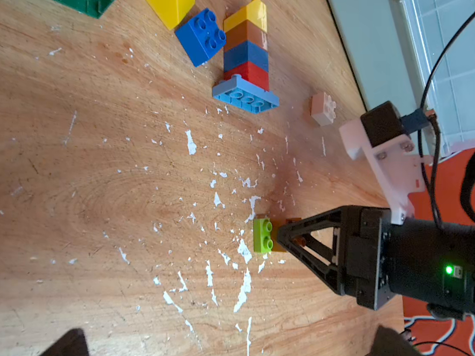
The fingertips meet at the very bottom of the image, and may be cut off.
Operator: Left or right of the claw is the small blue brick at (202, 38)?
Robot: Left
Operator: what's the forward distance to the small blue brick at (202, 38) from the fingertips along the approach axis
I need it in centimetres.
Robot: About 20 cm
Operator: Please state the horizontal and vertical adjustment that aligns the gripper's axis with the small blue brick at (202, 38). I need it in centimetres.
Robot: Left by 2 cm / up by 8 cm
